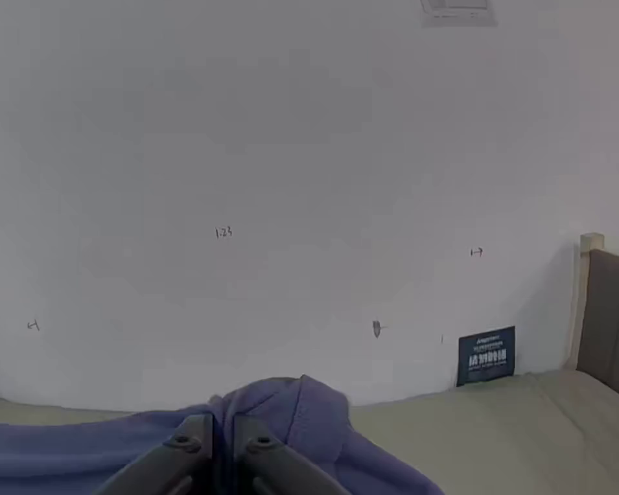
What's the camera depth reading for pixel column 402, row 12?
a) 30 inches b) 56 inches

a

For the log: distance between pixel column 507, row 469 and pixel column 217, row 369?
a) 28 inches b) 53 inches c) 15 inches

a

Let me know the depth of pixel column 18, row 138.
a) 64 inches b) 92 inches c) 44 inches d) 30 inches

d

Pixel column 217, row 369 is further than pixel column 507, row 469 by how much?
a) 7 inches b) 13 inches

b

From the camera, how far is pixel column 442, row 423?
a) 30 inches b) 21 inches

a

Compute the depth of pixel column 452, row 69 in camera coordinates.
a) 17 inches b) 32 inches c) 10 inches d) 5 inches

b

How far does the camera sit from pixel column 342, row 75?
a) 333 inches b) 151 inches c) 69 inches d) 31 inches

d

